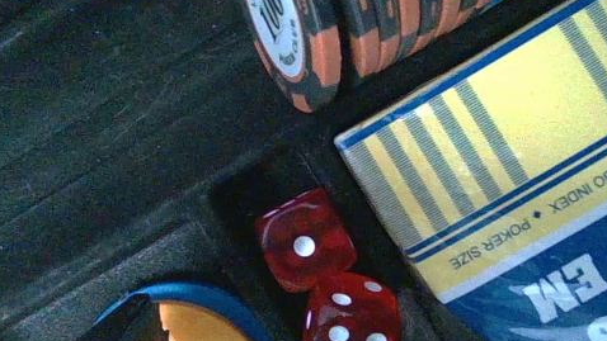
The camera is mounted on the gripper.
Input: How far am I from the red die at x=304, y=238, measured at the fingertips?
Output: Something like 17 millimeters.
